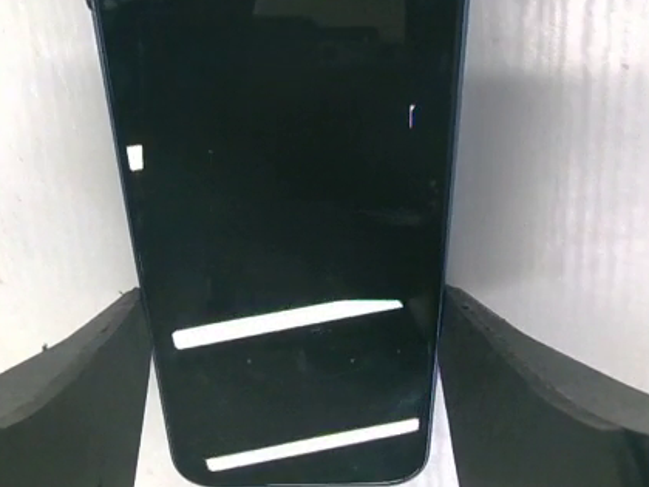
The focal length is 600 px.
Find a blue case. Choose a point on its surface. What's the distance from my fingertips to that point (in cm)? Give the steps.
Where the fingertips would meet: at (297, 303), depth ≈ 14.9 cm
Blue case: at (278, 163), depth ≈ 12.2 cm
Ahead = object depth − fingertip depth = 12.2 − 14.9 = -2.7 cm
Right of the fingertips ≈ -0.4 cm
Down from the fingertips ≈ -3.2 cm
Distance = √(ahead² + right² + down²) = √((-2.7)² + (-0.4)² + (-3.2)²) = 4.2 cm
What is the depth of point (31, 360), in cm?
10.0
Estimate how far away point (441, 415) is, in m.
0.166
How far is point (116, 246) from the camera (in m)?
0.166
